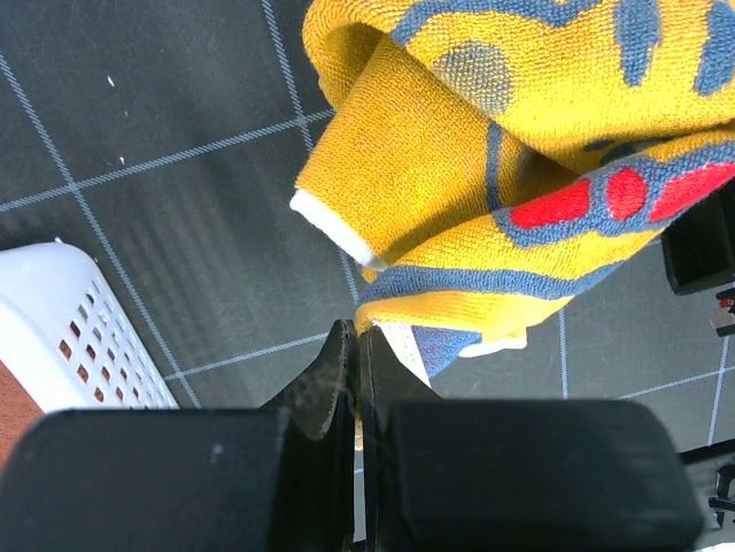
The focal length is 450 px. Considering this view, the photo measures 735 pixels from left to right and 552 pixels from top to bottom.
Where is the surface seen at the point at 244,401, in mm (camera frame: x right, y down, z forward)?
(-72, 71, 259)

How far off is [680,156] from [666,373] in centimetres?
21.7

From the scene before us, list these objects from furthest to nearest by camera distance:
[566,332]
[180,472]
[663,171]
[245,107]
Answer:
[566,332]
[245,107]
[663,171]
[180,472]

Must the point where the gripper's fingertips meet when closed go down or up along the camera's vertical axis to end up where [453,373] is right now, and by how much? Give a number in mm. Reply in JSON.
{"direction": "down", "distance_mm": 37}

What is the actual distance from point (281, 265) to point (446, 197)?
10.8 cm

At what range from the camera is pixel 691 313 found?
0.868 feet

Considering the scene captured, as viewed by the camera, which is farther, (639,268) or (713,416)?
(713,416)

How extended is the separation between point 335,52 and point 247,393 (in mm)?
190

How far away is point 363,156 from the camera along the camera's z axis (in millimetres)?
136

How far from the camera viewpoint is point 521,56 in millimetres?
116

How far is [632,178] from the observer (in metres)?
0.12

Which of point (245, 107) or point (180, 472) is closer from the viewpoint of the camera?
point (180, 472)

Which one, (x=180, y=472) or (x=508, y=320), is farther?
(x=508, y=320)

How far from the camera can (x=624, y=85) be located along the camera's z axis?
0.12 m

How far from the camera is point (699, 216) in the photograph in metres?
0.17

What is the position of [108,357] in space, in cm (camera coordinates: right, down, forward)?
(-10.1, 3.1, 17.4)

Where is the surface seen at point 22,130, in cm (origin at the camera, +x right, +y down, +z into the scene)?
(-14.3, -6.1, 18.4)

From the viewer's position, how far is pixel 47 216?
20.1 cm

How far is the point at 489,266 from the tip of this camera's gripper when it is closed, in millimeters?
48

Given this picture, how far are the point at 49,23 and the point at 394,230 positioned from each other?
0.15m

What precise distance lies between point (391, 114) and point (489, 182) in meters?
0.04

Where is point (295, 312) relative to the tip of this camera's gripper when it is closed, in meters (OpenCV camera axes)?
(-0.035, -0.001, 0.087)

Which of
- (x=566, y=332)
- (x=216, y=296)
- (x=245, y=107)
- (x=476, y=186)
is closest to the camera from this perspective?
(x=476, y=186)

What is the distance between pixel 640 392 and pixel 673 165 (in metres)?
0.22

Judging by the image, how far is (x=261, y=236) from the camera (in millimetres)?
216

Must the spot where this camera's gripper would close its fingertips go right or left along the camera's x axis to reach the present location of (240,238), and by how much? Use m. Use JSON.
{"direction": "left", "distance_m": 0.058}

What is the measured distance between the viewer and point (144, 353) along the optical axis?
22.0 centimetres
